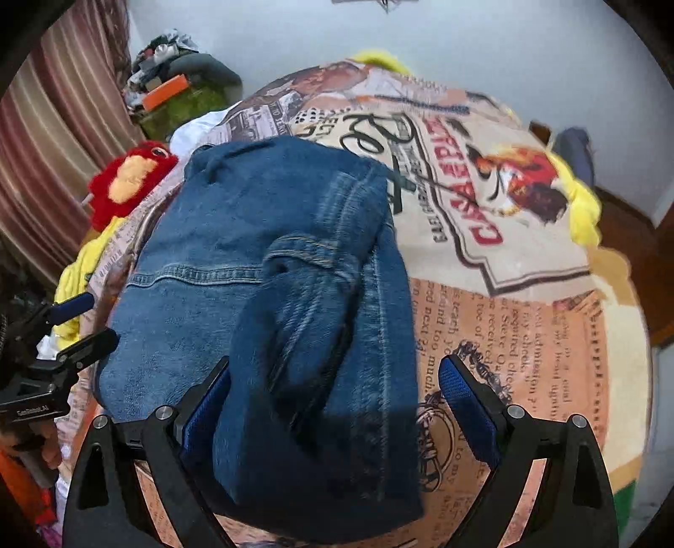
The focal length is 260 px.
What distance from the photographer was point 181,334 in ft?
0.42

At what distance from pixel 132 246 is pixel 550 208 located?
2.111 feet

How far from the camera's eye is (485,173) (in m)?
0.27

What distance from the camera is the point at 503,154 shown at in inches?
11.41

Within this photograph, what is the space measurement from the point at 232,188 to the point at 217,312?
10.5cm

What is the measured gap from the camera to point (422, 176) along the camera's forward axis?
0.825 feet

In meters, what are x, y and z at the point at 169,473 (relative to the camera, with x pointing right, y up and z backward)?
(-0.042, -0.046, -0.040)

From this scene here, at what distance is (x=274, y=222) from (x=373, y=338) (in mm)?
93

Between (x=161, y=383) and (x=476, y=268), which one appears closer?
(x=161, y=383)

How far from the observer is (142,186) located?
0.47 meters

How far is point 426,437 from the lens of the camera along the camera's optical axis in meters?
0.14

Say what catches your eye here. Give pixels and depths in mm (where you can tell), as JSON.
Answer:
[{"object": "big bed", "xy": [526, 320], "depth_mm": 173}, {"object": "striped curtain", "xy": [55, 139]}]

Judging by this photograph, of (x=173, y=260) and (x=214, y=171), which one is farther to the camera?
(x=214, y=171)

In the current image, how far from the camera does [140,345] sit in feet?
0.41

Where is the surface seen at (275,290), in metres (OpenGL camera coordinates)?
(-0.032, -0.003, -0.128)

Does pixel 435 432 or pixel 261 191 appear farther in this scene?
pixel 261 191

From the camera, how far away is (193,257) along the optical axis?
0.16 m

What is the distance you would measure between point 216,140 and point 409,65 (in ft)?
3.50
